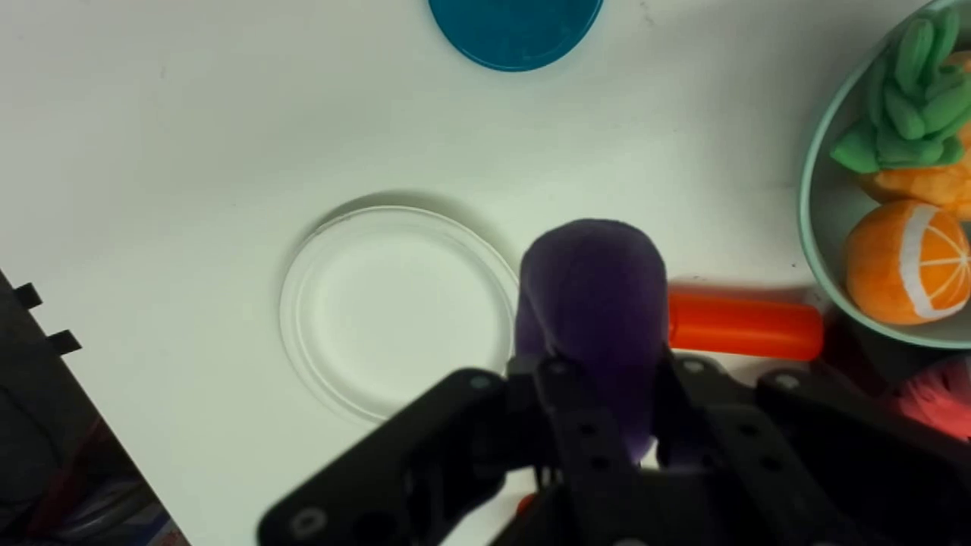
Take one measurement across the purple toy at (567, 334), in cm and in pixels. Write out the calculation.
Physical span ≈ 4.0 cm
Endpoints: (515, 330), (663, 344)
Span in the image = √((663 - 515)² + (344 - 330)²) = 149 px
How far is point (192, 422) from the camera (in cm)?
45.6
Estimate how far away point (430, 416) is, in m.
0.108
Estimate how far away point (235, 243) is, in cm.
39.0
